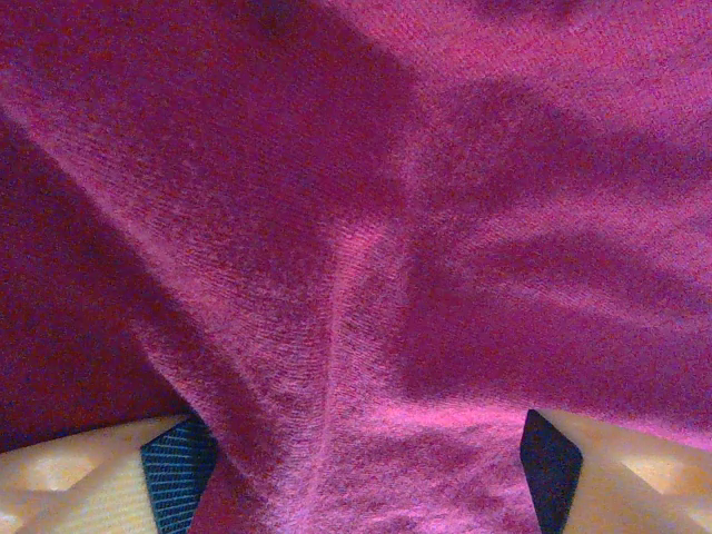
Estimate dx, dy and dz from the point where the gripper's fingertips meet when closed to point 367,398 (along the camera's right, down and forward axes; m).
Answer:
(0.001, -0.001, 0.000)

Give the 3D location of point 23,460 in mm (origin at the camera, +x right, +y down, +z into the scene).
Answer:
(-52, 30, 68)

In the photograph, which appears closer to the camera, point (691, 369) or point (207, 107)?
point (207, 107)

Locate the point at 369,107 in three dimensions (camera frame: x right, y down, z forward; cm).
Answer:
(0.2, -2.7, 7.4)

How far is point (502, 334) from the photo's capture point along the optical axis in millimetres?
103

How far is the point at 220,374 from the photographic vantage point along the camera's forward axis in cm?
8.1

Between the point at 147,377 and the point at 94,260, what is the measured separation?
0.075ft

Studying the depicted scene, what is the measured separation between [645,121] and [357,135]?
0.224 feet

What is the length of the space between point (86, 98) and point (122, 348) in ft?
0.13

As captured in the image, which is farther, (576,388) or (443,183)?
(576,388)

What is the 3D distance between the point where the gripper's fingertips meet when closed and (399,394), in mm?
9

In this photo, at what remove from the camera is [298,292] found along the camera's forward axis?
77mm

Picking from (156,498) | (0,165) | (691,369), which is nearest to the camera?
(0,165)

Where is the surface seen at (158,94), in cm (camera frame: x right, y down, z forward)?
(-2.9, -2.5, 6.3)

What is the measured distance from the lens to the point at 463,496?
0.422 feet

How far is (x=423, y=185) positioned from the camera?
0.08m

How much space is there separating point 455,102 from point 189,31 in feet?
0.15

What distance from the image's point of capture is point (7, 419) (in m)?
0.07

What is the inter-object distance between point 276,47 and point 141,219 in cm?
3.3

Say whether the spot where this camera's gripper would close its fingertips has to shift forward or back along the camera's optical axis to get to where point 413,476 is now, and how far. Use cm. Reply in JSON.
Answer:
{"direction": "forward", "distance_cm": 2.0}

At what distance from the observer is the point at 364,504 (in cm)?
11.3

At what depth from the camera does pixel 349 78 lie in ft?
0.24

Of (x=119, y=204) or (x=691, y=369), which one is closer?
(x=119, y=204)

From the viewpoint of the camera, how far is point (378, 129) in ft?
0.24

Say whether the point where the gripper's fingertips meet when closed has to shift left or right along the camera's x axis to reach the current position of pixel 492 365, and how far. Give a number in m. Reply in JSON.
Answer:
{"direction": "right", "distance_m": 0.032}

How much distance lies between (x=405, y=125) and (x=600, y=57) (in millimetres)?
42

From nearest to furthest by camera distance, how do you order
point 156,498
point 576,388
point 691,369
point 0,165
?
1. point 0,165
2. point 156,498
3. point 576,388
4. point 691,369
